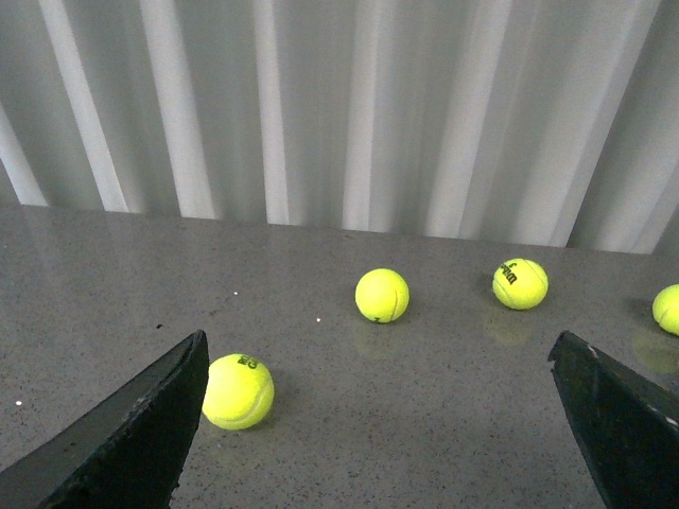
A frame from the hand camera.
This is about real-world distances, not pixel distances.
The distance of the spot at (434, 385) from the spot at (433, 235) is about 0.34 m.
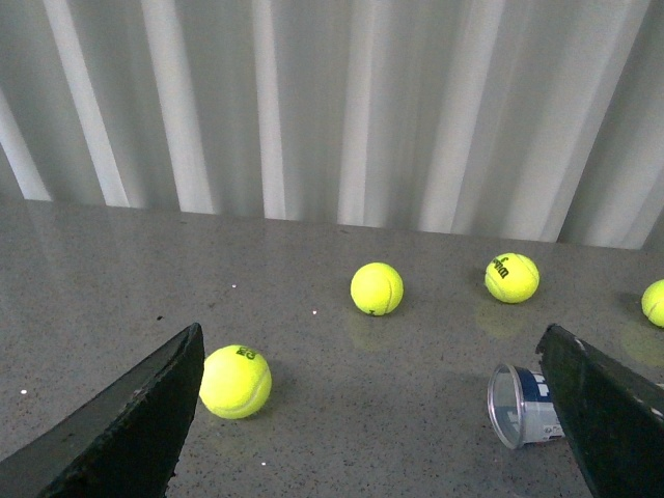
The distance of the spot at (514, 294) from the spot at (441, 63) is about 0.34 m.
